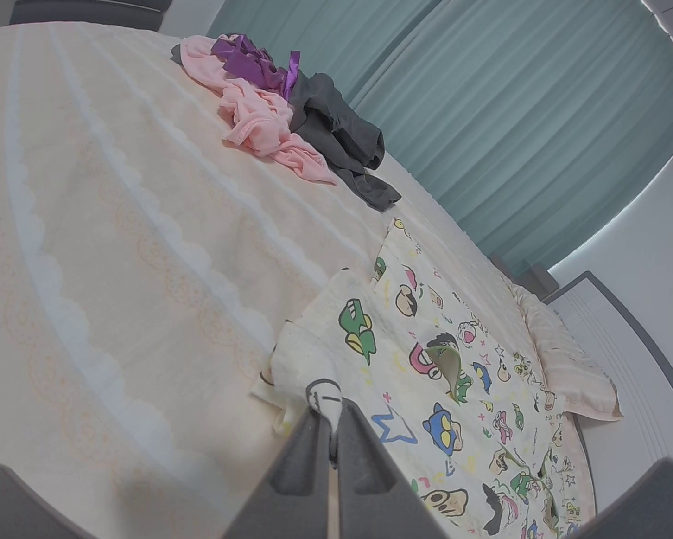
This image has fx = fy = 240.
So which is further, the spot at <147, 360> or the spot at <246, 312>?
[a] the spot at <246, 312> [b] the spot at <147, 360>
a
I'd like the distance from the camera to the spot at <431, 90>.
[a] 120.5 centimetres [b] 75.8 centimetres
a
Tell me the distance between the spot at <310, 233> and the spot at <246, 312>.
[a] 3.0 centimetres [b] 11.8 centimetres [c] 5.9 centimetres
b
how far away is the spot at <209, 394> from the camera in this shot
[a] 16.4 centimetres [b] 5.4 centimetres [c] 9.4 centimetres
c
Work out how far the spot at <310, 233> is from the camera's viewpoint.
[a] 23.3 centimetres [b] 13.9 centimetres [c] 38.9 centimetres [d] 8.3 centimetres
a
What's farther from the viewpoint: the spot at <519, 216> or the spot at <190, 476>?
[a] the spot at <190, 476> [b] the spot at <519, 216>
b
